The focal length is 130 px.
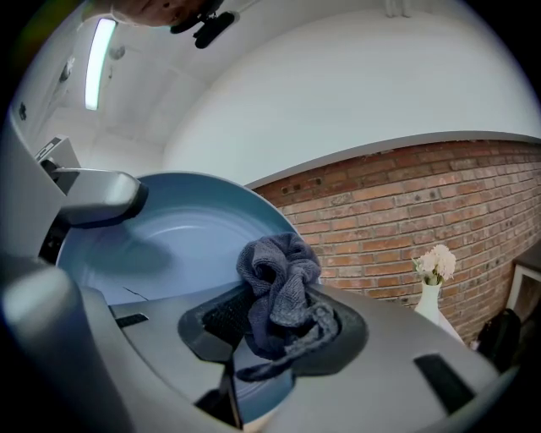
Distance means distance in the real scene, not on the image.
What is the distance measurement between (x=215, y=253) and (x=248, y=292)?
0.052 meters

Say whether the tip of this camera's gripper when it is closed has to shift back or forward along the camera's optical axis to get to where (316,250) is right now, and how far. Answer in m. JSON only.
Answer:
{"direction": "forward", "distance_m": 0.537}

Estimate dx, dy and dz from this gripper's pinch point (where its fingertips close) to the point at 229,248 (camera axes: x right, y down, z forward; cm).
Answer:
(-3.5, -2.1, 1.7)

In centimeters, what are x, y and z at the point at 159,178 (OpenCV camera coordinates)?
(-8.6, -3.0, 7.8)

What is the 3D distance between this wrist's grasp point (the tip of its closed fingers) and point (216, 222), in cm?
6.6

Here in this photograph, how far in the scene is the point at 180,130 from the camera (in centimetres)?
138.6

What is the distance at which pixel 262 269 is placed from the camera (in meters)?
0.094

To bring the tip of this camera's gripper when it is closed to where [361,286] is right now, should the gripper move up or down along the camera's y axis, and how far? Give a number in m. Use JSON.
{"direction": "down", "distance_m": 0.290}

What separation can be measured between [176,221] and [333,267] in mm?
684

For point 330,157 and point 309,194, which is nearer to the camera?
point 330,157

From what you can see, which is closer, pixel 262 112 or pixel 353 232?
pixel 353 232

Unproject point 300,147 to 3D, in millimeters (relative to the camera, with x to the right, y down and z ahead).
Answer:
(143, -335, 569)

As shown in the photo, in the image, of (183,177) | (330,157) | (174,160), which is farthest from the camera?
(174,160)

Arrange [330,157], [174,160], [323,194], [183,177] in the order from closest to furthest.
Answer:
[183,177]
[330,157]
[323,194]
[174,160]

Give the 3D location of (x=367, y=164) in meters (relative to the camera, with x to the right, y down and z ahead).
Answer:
(0.469, -0.253, 0.511)

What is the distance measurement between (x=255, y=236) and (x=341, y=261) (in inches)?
23.78

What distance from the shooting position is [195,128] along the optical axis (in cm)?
113.1

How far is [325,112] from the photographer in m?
0.496

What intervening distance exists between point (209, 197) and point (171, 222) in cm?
4.2

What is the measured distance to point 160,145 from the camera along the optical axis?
1.468 meters

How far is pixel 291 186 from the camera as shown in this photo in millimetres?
739

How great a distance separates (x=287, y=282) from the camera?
88mm

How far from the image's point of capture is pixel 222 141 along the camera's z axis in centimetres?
88.3

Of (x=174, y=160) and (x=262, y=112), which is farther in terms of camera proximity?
(x=174, y=160)

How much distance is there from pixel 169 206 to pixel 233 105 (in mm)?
1213

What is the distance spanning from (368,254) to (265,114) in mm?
977

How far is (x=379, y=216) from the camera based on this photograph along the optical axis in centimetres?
47.9
